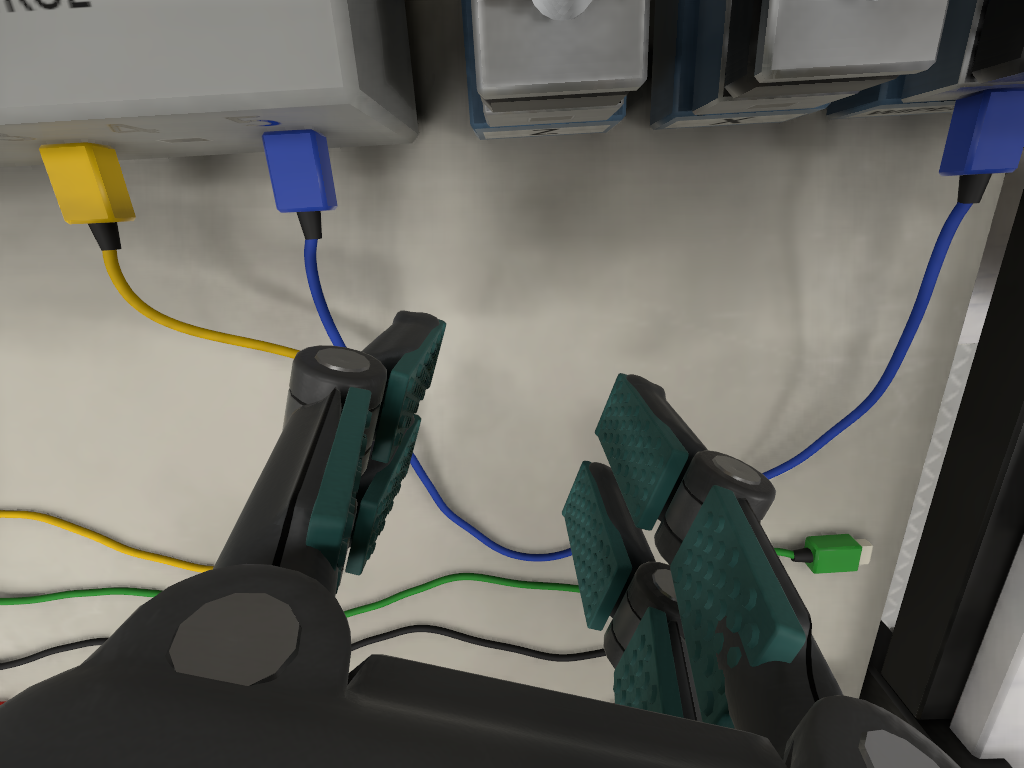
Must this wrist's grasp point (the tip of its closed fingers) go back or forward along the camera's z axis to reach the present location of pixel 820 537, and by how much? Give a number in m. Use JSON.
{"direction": "forward", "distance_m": 0.132}

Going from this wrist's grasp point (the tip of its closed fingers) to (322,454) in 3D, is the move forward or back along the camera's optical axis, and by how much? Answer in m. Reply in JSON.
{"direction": "back", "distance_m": 0.069}

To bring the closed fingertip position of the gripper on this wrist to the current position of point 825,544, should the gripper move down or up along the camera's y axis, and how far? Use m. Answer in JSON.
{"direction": "down", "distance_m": 0.067}

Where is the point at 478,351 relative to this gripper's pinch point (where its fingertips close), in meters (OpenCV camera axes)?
(-0.015, -0.033, 0.099)

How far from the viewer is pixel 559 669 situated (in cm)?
29.8

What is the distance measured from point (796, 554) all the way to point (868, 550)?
0.037m

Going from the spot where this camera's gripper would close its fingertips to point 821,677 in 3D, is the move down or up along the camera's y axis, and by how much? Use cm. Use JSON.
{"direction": "down", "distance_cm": 1.6}

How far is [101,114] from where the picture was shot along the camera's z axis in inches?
4.72

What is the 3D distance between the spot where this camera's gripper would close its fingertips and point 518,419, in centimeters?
11.1

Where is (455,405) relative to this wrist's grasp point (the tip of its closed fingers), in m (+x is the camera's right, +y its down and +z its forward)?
(-0.027, -0.007, 0.109)

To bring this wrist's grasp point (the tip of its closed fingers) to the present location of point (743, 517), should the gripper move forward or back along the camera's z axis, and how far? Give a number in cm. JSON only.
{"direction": "back", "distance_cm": 5.0}

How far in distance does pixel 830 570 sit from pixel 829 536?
1.7cm

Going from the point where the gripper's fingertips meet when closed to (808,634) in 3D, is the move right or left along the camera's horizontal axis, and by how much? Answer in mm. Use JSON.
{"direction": "right", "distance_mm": 37}

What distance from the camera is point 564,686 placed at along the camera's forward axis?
11.94 inches

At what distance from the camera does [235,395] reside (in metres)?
0.235

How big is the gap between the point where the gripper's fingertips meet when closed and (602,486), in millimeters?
29

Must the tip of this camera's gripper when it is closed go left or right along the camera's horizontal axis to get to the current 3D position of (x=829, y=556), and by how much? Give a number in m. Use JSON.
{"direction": "right", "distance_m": 0.169}

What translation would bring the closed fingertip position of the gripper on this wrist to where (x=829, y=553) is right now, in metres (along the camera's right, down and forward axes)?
(0.168, 0.071, 0.124)

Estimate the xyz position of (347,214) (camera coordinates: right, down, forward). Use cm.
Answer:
(-7.1, -7.3, 20.6)

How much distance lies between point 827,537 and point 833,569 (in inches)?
0.64
